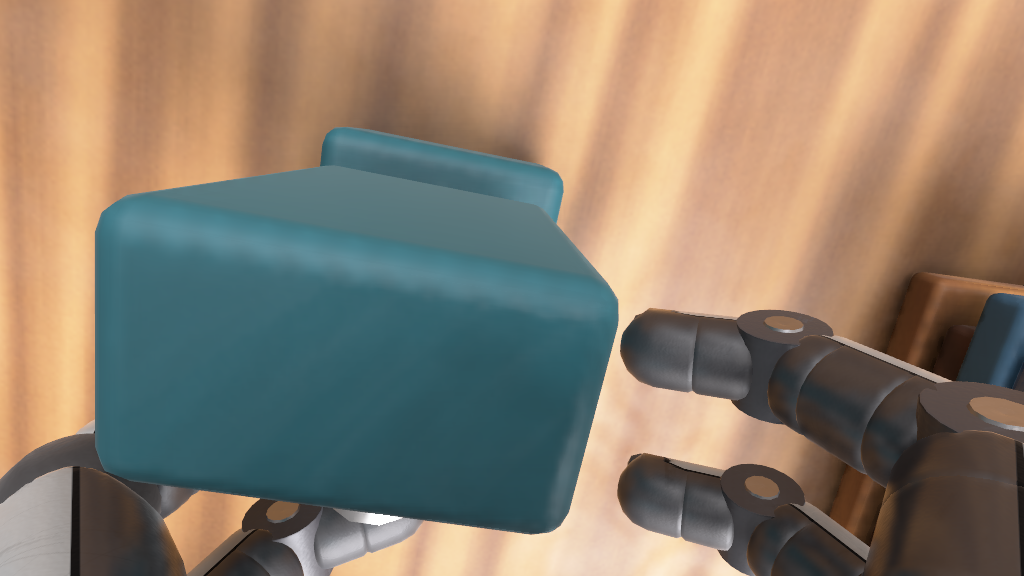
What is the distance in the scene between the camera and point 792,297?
0.581 ft

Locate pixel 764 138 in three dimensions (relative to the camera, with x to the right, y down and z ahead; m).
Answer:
(0.077, -0.046, 0.163)

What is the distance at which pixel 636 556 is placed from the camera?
0.662ft

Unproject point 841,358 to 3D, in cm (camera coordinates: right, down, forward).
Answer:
(5.2, 1.1, 8.4)

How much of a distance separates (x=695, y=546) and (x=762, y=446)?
0.047 m

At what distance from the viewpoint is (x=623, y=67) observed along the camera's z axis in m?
0.155

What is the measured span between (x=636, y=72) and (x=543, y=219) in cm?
8.9

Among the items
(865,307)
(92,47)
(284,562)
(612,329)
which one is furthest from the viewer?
(865,307)

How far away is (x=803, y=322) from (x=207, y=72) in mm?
164

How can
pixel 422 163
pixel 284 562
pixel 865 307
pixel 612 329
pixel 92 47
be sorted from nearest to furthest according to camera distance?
pixel 612 329, pixel 284 562, pixel 422 163, pixel 92 47, pixel 865 307

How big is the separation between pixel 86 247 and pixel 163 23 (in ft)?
0.232

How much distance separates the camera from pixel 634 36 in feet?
0.503

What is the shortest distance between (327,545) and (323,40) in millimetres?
130

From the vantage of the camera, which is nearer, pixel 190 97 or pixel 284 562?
pixel 284 562

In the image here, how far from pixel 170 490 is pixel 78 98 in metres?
0.133

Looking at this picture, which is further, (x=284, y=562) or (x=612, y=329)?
(x=284, y=562)

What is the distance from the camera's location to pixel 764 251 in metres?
0.172

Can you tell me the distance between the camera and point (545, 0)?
0.491 feet

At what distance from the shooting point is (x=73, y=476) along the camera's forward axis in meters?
0.065

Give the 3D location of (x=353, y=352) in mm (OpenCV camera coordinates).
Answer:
(-15, 6, 50)

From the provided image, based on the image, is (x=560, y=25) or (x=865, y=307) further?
(x=865, y=307)

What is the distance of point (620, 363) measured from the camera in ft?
0.591

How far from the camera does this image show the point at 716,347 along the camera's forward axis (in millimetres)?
98
